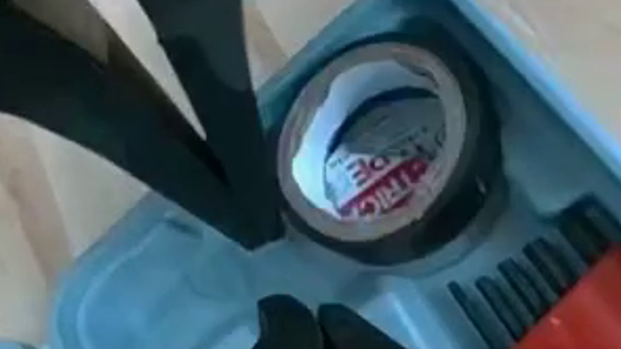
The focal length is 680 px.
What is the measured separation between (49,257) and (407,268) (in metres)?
0.122

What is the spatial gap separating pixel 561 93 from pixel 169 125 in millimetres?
66

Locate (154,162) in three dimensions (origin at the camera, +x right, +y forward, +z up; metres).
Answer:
(-0.028, 0.119, 0.002)

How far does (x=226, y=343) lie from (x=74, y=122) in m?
0.067

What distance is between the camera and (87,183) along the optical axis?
0.202m

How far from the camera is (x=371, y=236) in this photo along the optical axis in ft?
0.402

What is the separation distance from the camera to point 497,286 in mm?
124

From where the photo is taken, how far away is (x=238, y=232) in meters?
0.135

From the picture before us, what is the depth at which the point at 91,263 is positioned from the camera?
0.528 ft

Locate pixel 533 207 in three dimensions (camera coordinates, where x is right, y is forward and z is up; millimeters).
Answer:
(38, 122, -6)

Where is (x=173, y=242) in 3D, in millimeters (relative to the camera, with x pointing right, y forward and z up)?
(-32, 159, -16)

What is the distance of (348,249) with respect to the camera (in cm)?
12.7

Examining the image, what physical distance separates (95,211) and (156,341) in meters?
0.053

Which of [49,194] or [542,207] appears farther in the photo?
[49,194]

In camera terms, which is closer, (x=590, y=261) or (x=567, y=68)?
(x=590, y=261)

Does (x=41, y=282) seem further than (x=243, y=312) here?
Yes

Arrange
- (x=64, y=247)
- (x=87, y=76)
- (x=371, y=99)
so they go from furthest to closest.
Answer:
(x=64, y=247) → (x=371, y=99) → (x=87, y=76)

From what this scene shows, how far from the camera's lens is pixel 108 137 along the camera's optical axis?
11.4cm

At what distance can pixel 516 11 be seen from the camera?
0.150m

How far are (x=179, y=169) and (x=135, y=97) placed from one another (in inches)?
0.64

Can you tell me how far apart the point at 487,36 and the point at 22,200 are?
0.157 metres

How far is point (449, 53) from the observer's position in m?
0.129

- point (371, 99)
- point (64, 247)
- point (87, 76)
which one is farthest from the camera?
point (64, 247)
